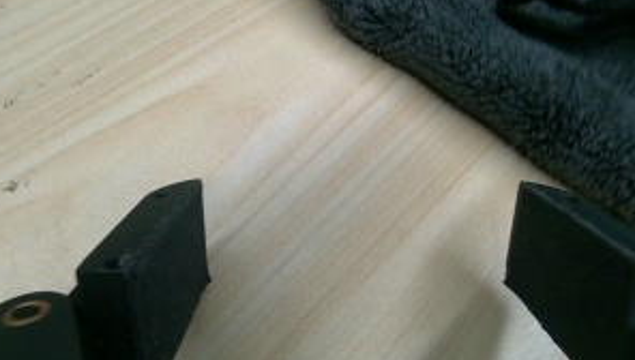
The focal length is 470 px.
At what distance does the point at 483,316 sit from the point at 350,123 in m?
0.059

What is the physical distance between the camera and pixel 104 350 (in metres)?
0.065

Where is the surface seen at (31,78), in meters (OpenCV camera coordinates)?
(-0.079, -0.028, 0.128)

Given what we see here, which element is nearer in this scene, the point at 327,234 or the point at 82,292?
the point at 82,292

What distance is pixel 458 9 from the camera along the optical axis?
12.8cm

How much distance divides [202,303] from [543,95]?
9.8 centimetres

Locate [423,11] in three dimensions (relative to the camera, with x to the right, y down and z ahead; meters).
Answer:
(0.029, -0.046, 0.127)

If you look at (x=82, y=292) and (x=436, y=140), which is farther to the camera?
(x=436, y=140)

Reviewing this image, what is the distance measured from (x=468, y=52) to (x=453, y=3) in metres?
0.017

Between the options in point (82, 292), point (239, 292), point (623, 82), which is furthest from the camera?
point (623, 82)

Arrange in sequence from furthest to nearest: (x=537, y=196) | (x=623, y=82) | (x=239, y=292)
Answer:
(x=623, y=82), (x=239, y=292), (x=537, y=196)

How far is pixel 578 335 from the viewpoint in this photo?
0.247 ft

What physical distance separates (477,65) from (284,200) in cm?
6.2

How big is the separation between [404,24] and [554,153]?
5.3cm

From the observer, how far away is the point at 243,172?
0.119 m

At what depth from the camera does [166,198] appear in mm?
83

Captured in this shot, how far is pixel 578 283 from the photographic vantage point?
0.246 ft

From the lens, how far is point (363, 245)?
0.369 ft

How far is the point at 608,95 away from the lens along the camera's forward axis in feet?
0.388

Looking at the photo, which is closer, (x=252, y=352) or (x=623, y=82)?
(x=252, y=352)

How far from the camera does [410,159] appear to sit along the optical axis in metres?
0.124

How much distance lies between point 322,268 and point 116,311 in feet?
0.178

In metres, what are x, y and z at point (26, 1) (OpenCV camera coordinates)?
(-0.089, -0.055, 0.141)
